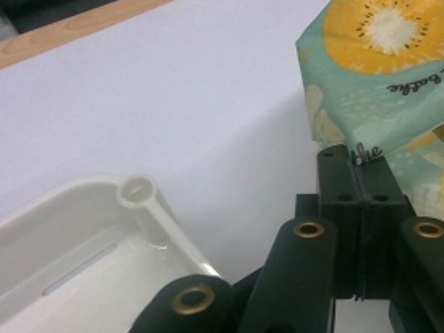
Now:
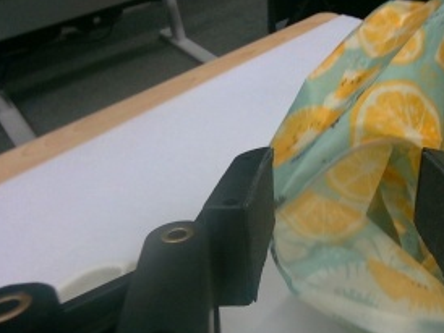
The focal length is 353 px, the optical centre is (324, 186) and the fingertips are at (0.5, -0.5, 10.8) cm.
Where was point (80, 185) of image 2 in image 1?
[70, 88]
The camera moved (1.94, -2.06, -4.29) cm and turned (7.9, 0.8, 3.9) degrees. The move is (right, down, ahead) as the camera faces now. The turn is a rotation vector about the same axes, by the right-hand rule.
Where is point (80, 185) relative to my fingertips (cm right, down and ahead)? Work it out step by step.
Same point in image 1: (70, 88)
Lens distortion: small
With the camera's turn undone = (70, 88) rotated by (-7.9, -0.8, -3.9) degrees = (65, 155)
Shift in y = 155 - 185 = -30 px
Pixels from centre = 155 - 186 = -31 px
Depth = (focal length · move down - pixels from centre · move ahead) / shift = (353 · (-2.06) - (-31) · (-4.29)) / (-30) = (-727.18 - 132.99) / (-30) = -860.17 / (-30) = 28.7 cm
Right of the camera ≈ -20.1 cm
Down from the camera ≈ -0.1 cm
Offset = (right, down, depth) - fingertips = (-20.1, -0.1, 28.7) - (0.5, -0.5, 10.8) = (-20.6, 0.4, 17.9) cm
Between the fingers? no
